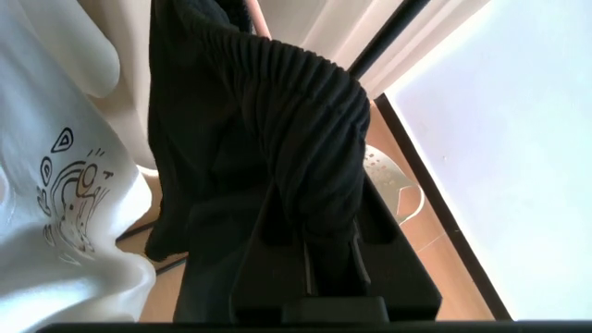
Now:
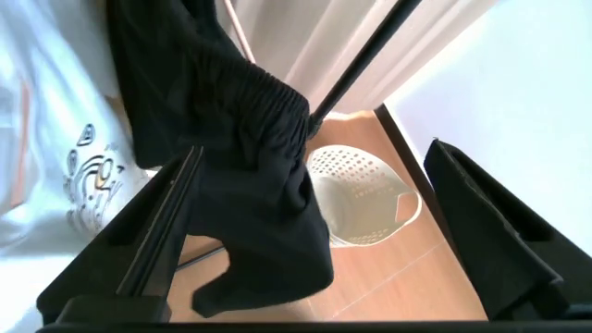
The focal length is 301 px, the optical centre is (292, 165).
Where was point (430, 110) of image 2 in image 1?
[432, 100]
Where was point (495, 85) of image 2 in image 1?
[501, 74]
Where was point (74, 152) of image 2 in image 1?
[48, 159]
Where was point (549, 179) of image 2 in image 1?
[556, 172]
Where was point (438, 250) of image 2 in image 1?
[439, 242]
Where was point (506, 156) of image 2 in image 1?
[511, 148]
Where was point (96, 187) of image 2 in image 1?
[78, 195]
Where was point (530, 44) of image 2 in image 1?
[540, 31]
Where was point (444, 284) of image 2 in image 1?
[445, 277]
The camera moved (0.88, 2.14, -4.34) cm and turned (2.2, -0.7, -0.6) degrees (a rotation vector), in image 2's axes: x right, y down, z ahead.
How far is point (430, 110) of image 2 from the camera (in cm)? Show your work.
Same point in image 1: (432, 100)
Lens distortion: small
Corrected for the turn = (432, 100) rotated by (-2.2, 0.7, 0.6) degrees = (436, 113)
Parallax in x = 436 - 430 = 6 px, too small to triangulate
Depth ≈ 146.3 cm
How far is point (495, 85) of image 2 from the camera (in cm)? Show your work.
Same point in image 1: (501, 74)
Lens distortion: small
Corrected for the turn = (501, 74) rotated by (-2.2, 0.7, 0.6) degrees = (505, 88)
Parallax in x = 505 - 495 = 10 px
Pixels from centre = 505 - 292 = 213 px
Depth = (focal length · move right - pixels from centre · move ahead) / parallax = (301 · 0.88 - 213 · (-4.34)) / 10 = (264.88 - (-924.42)) / 10 = 1189.3 / 10 = 118.9 cm
